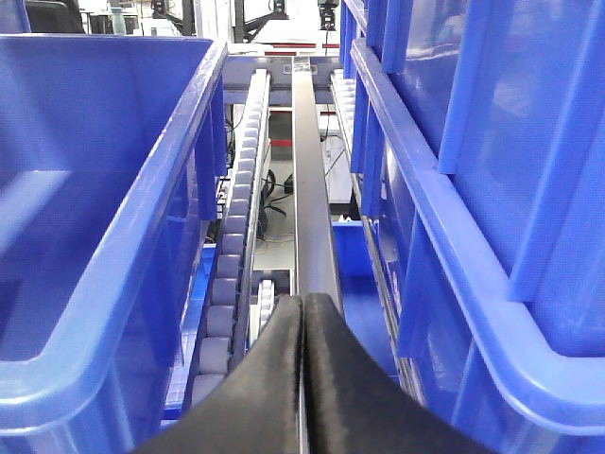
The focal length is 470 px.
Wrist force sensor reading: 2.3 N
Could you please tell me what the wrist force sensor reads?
The wrist force sensor reads 2.3 N.

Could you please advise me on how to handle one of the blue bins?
Grip the bin firmly by its rim and keep it level as you move it.

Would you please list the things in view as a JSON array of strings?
["blue plastic bins", "metal rails", "rollers", "dark gripper fingers", "dark cables"]

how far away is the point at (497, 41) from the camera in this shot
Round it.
8 inches

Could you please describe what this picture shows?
The picture shows blue plastic bins on either side of metal rails and rows of rollers, with dark gripper fingers at the bottom edge.

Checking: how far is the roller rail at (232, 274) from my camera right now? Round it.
18 inches

